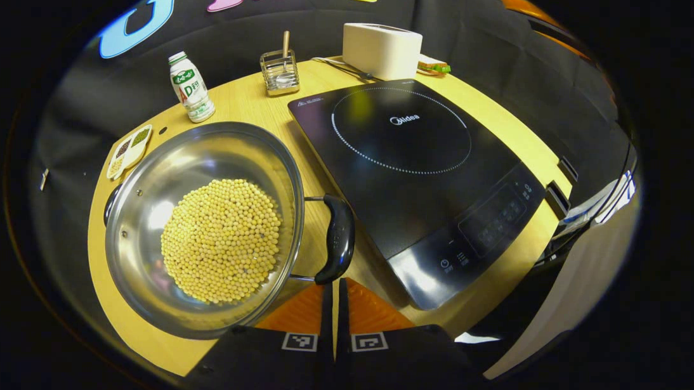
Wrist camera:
Query: camera to the wooden table seen at 247,99 distance pls
Report lengths in centimetres. Format: JSON
Result: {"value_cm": 39.5}
Query: Estimate the distance between the camera and the point at 400,151. Report lengths in centimetres. Format: JSON
Result: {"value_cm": 22.6}
Query: Which one is less deep in the scene, the black induction cooktop seen at 417,172 or the wooden stick seen at 286,44? Format: JSON
Result: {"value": "black induction cooktop"}
Query: Work out how far the small bottle seen at 189,85 is from the camera's viewpoint. Report lengths in centimetres. Format: JSON
Result: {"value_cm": 25.9}
Query: Work out how far the sandwich seen at 434,66 is from the camera's viewpoint. Report lengths in centimetres. Format: JSON
Result: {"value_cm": 43.3}
Query: Tell me whether the point at 203,221 is closer to the camera than the white toaster seen at 381,50. Format: JSON
Result: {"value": true}
Query: Do you think the point at 312,125 or the point at 290,309 is closer to the camera? Format: JSON
Result: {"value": "point at 290,309"}
